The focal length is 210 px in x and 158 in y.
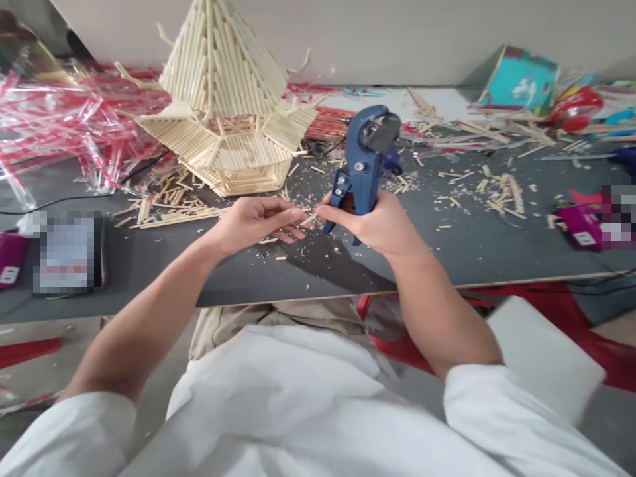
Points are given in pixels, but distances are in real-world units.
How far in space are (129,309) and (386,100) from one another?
707 mm

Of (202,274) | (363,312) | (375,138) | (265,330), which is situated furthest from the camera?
(363,312)

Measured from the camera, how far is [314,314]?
372mm

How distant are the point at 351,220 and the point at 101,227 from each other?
1.163ft

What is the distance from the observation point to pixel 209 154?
23.1 cm

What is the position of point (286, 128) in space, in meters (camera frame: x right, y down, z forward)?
(-0.045, -0.201, 0.284)

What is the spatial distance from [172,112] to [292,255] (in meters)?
0.308

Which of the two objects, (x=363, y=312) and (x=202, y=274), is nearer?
(x=202, y=274)

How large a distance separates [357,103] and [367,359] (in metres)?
0.675

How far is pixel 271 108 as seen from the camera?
215 mm

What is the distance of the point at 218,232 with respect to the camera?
0.711 feet

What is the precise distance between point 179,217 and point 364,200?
0.281 meters

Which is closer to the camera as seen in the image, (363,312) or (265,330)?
(265,330)

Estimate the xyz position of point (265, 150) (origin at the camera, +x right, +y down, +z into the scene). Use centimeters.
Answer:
(-6.9, -15.2, 26.4)

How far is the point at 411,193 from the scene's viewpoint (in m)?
0.425

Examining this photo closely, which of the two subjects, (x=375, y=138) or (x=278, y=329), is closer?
(x=375, y=138)

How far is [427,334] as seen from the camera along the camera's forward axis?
29.8 centimetres

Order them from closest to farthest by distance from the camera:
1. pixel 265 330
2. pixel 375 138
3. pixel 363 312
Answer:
1. pixel 375 138
2. pixel 265 330
3. pixel 363 312

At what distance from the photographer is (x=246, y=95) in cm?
19.8

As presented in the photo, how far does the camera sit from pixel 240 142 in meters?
0.254

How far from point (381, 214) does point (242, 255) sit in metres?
0.206

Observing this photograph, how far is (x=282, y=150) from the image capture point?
0.263m

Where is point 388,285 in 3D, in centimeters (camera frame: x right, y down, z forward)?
(10.4, 9.5, 34.2)
